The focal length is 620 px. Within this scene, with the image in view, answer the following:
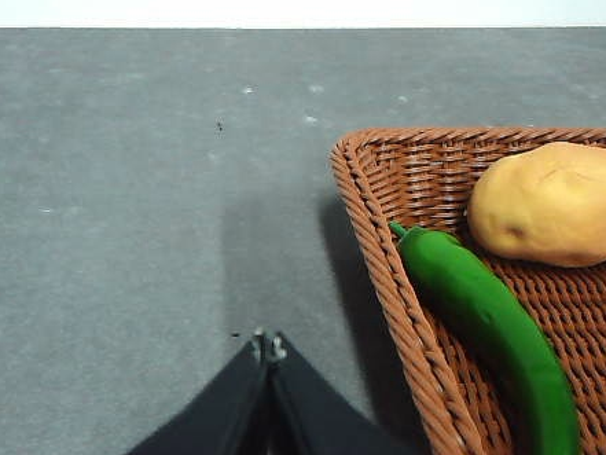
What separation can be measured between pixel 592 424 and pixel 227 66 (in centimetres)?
48.6

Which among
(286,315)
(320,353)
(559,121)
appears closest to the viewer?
(320,353)

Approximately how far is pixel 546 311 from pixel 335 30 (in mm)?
529

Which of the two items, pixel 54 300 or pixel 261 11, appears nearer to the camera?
pixel 54 300

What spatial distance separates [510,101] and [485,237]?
29.8 cm

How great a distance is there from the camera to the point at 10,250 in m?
0.347

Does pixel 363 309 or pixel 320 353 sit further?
pixel 363 309

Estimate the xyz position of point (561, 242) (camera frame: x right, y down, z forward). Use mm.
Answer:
(126, 7, 314)

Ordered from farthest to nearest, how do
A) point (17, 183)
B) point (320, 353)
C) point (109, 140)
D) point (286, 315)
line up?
point (109, 140), point (17, 183), point (286, 315), point (320, 353)

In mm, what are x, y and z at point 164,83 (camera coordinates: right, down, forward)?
(-131, -137, 584)

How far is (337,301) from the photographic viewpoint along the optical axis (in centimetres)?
33.0

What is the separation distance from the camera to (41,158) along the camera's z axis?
44.2 centimetres

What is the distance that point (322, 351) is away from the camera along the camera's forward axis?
0.298m

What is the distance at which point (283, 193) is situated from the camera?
0.423 m

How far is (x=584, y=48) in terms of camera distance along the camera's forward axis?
0.739 m

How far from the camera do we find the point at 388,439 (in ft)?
0.290

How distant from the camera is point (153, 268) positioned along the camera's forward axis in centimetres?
34.3

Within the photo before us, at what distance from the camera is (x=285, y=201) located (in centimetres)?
41.5

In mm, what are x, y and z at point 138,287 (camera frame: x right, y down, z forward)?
(-88, 32, 328)

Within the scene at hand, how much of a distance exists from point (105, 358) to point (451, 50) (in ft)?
1.842

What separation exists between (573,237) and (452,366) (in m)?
0.093

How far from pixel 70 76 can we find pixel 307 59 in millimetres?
241

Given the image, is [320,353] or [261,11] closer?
[320,353]
